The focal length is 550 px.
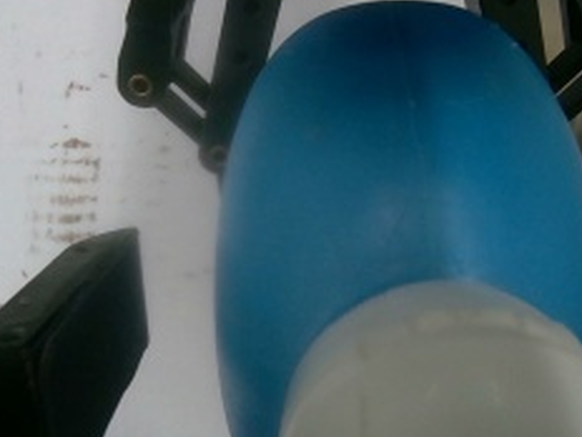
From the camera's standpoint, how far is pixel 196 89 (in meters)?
0.105

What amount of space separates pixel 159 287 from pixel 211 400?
0.076 meters

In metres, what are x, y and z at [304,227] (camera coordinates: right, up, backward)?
(0.002, -0.002, -0.092)

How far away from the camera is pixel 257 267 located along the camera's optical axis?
94 mm

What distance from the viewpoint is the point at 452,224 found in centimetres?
8.7

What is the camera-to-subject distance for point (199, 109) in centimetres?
11.6

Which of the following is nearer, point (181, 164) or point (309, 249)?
point (309, 249)

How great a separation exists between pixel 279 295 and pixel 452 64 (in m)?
0.047

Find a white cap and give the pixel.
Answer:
[477, 413]

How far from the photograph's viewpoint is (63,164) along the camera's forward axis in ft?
1.070

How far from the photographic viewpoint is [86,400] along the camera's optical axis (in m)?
0.097

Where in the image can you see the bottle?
(402, 174)

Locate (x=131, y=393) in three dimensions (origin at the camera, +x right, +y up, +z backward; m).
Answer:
(-0.098, -0.107, -0.334)

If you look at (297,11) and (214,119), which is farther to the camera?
(297,11)

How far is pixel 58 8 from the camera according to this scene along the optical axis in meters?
0.321

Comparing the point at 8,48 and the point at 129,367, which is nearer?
the point at 129,367

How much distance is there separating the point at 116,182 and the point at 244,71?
25.0 centimetres

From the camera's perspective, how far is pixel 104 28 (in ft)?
1.051

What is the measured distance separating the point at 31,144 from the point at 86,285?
0.261 metres
